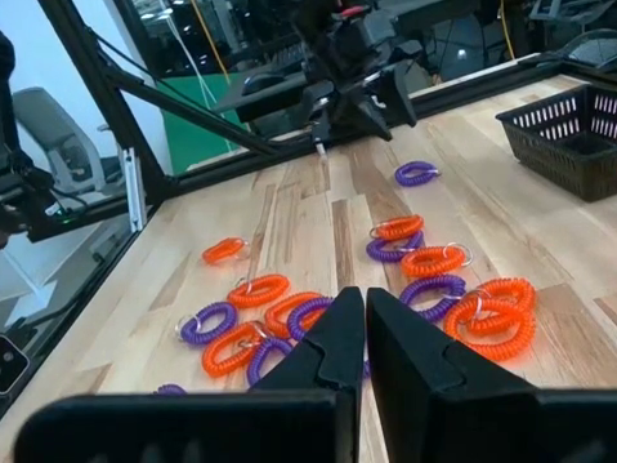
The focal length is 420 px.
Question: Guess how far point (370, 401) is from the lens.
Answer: 26.5 centimetres.

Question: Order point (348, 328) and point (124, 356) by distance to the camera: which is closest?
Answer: Point (348, 328).

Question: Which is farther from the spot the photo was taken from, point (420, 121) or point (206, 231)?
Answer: Point (420, 121).

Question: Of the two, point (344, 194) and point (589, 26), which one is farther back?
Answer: Point (589, 26).

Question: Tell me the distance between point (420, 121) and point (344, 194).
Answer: 24.9 centimetres.

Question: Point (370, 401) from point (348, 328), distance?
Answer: 21.0 centimetres.

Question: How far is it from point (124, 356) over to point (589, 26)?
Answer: 407.4 centimetres.

